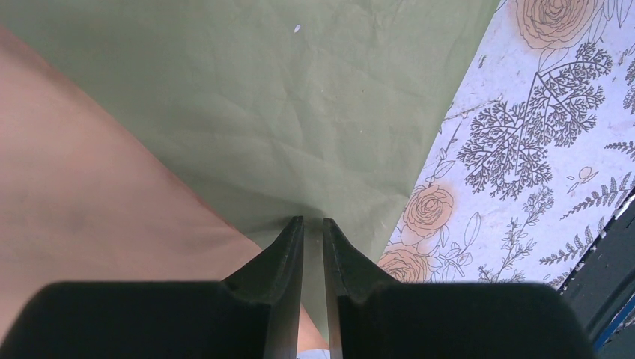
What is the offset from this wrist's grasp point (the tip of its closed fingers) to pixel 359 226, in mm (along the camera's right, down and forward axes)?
(21, 2, 5)

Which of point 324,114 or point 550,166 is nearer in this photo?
point 324,114

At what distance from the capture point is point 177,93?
0.12m

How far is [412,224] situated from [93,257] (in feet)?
0.49

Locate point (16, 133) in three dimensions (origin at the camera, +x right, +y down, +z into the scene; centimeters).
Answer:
(-11.0, -1.8, 11.6)

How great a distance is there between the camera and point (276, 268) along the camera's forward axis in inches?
3.42

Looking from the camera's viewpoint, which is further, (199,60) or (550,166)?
(550,166)

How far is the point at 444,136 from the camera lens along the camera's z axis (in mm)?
149

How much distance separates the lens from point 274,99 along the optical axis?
127 mm

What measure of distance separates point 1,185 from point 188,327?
0.14m

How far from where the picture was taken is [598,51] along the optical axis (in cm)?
14.7

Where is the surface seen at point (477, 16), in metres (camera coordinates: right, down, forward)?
(0.065, -0.068, 0.131)

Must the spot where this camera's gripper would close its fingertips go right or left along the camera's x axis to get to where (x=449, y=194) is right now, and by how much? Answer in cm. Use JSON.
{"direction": "right", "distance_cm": 6.8}

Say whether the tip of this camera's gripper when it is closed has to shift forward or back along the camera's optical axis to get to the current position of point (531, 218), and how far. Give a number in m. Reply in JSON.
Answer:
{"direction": "forward", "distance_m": 0.028}

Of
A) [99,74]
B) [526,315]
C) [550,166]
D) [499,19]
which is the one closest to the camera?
[526,315]

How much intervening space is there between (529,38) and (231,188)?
14.5 centimetres

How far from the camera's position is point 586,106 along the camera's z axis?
15.7cm

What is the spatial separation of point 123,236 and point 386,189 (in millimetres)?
118

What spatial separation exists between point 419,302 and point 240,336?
0.03 m

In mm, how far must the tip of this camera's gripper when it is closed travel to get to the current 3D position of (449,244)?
78

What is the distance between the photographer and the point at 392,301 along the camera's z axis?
34 mm

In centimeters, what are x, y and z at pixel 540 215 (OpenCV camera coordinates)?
(12.3, 1.8, 17.7)

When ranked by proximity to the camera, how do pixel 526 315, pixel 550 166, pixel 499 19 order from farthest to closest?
pixel 550 166
pixel 499 19
pixel 526 315

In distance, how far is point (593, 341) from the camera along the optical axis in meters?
0.23

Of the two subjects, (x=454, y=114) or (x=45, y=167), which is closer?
(x=45, y=167)

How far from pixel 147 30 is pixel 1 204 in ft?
0.30

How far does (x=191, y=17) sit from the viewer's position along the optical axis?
0.368 ft
